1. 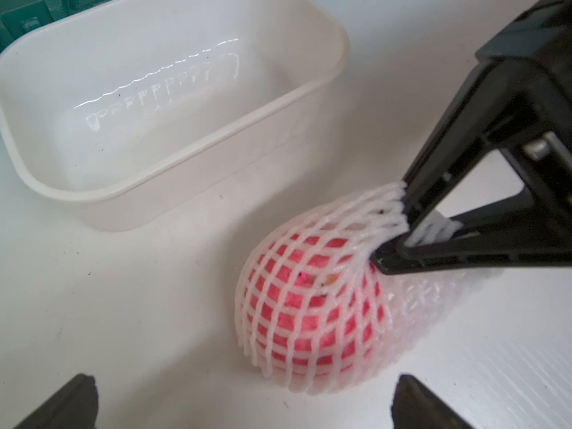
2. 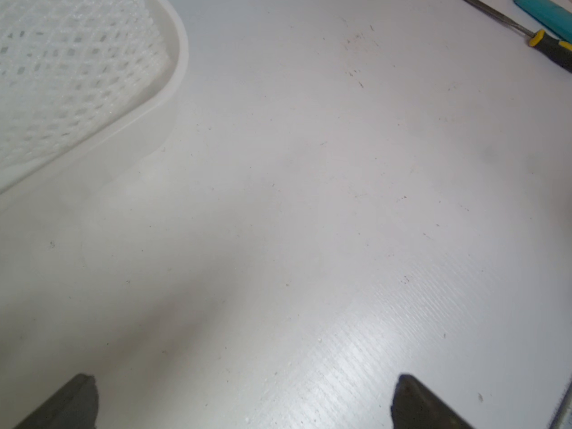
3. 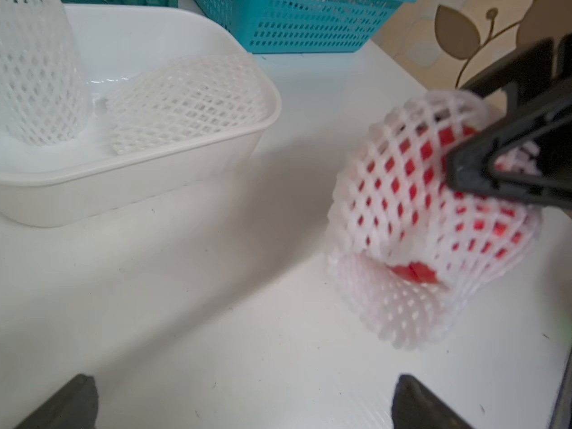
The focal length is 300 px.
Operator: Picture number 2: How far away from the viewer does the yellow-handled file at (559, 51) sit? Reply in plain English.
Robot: Seen from the camera, the yellow-handled file at (559, 51) lies at a depth of 35.6 cm.
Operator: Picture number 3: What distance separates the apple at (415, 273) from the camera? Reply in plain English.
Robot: The range from the camera to the apple at (415, 273) is 14.8 cm.
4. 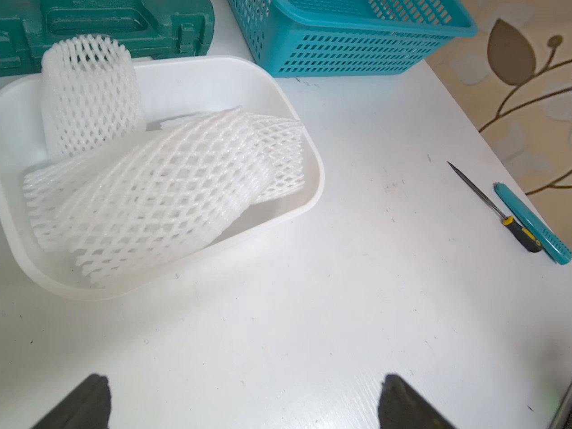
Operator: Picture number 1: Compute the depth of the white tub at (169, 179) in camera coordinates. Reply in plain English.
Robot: As far as I can tell, the white tub at (169, 179) is 18.5 cm from the camera.
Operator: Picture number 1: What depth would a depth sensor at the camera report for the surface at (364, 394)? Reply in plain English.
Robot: The surface at (364, 394) sits 18.6 cm from the camera.
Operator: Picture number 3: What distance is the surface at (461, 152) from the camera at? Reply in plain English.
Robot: From where the picture was taken, the surface at (461, 152) is about 13.5 cm away.
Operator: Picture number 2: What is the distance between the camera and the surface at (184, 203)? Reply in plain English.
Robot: Looking through the camera, the surface at (184, 203) is about 20.8 cm away.
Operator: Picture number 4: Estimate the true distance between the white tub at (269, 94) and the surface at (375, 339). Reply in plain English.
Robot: The distance of the white tub at (269, 94) from the surface at (375, 339) is about 25.2 cm.
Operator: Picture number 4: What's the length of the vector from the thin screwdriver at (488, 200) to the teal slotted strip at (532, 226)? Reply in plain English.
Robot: The thin screwdriver at (488, 200) and the teal slotted strip at (532, 226) sit about 7.8 cm from each other.
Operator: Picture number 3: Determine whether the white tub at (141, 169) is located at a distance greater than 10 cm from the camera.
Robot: Yep
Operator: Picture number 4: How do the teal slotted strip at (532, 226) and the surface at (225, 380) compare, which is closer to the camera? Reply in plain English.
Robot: Of the surface at (225, 380) and the teal slotted strip at (532, 226), the one nearer the lens is the surface at (225, 380).
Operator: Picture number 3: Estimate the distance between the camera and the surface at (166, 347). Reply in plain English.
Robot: The image puts the surface at (166, 347) at a depth of 18.5 cm.
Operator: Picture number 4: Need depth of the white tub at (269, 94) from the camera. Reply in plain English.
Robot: Along the camera's viewing axis, the white tub at (269, 94) is 29.9 cm out.
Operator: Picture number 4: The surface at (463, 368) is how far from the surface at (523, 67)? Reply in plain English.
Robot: Between the surface at (523, 67) and the surface at (463, 368), the distance is 49.4 cm.
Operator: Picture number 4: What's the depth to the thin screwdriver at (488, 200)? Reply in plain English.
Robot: From the lens, the thin screwdriver at (488, 200) is about 50.2 cm away.
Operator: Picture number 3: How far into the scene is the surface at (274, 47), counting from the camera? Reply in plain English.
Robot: The surface at (274, 47) is at a depth of 44.2 cm.
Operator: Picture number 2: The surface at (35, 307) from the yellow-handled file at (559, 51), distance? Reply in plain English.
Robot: A straight line from the surface at (35, 307) to the yellow-handled file at (559, 51) would be 51.6 cm long.
